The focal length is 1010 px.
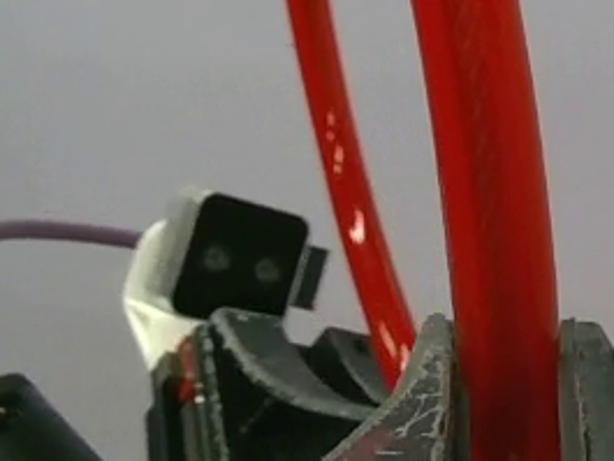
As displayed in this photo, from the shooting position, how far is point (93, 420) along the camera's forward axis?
0.79 m

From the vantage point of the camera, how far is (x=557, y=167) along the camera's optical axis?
0.73 metres

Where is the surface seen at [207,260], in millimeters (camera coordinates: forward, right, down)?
(336, -29, 9)

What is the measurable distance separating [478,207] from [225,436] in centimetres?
18.1

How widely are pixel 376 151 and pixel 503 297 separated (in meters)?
0.61

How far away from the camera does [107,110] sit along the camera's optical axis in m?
0.71

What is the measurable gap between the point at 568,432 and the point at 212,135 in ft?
2.08

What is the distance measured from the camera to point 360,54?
2.302ft

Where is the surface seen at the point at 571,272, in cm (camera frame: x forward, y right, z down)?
(75.9, 20.5, 3.3)

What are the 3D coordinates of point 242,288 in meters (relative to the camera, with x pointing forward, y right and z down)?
(0.344, -0.019, 0.019)

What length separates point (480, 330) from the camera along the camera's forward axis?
0.12 metres

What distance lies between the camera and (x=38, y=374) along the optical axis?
0.78 m

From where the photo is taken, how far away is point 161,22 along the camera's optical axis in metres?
0.70

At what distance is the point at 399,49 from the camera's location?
0.70m

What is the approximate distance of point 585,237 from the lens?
0.75 m

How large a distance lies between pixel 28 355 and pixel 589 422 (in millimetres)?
709
